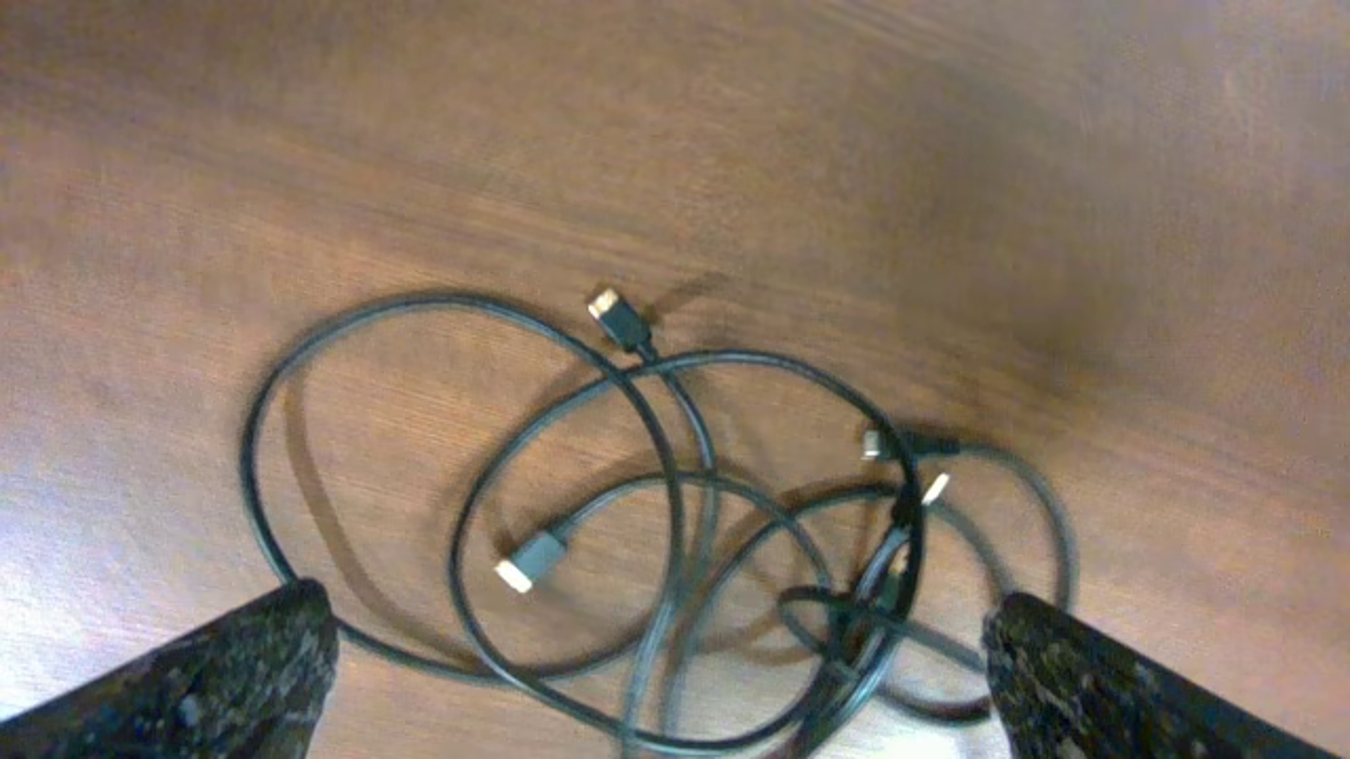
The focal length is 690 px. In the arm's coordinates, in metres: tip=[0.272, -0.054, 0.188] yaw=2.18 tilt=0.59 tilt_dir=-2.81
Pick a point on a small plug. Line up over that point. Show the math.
Small plug: at (536, 557)
Where the gripper would land: (587, 510)
Gap right in the image ≈ -0.020 m
Gap up in the image ≈ -0.019 m
Image right, in the arm's axes = (cos(yaw), sin(yaw)) = (cos(2.18), sin(2.18)) = (-0.572, 0.820)
Image up, in the arm's axes = (-sin(yaw), cos(yaw)) = (-0.820, -0.572)
Move = gap right · image right + gap up · image up = -0.020 · (-0.572, 0.820) + (-0.019) · (-0.820, -0.572) = (0.027, -0.006) m
Target = tip + move = (0.272, -0.054) + (0.027, -0.006) = (0.299, -0.060) m
Length of the move = √(0.027² + (-0.006)²) = 0.028 m
Already lined up (within 0.02 m)? 0.028 ≥ 0.02, so no
